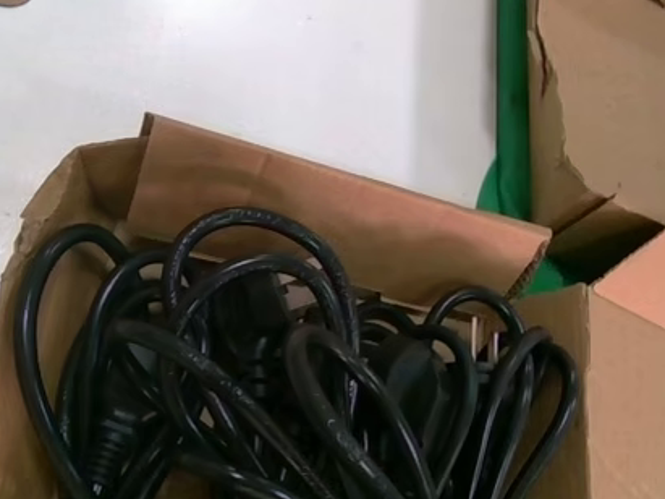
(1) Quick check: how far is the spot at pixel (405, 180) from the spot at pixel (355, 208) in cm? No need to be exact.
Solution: about 8 centimetres
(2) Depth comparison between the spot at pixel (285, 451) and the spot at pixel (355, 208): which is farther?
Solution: the spot at pixel (355, 208)
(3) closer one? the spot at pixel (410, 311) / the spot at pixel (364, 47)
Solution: the spot at pixel (410, 311)
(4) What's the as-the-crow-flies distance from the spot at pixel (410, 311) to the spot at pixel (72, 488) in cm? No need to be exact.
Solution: about 17 centimetres
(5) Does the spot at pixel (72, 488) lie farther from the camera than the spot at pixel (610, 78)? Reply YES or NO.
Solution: NO
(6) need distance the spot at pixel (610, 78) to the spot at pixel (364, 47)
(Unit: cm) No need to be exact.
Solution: about 17 centimetres
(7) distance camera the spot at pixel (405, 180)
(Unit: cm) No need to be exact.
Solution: about 33 centimetres
